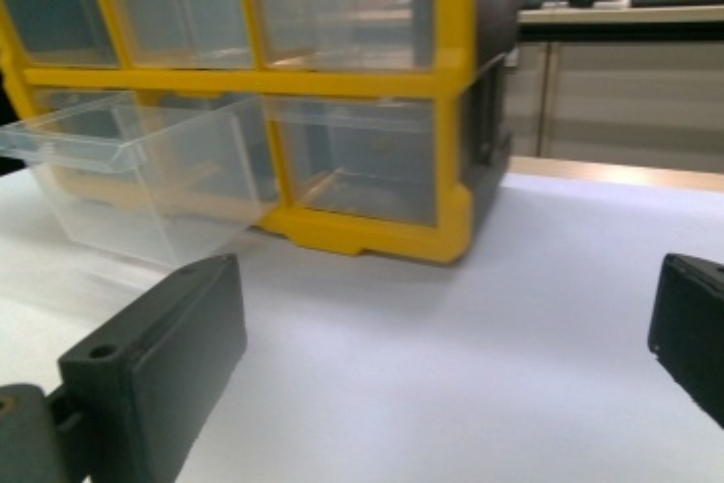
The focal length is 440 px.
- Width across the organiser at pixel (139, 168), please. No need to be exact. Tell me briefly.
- About 13 centimetres across.
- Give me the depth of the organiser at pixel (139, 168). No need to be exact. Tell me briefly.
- Around 22 centimetres.
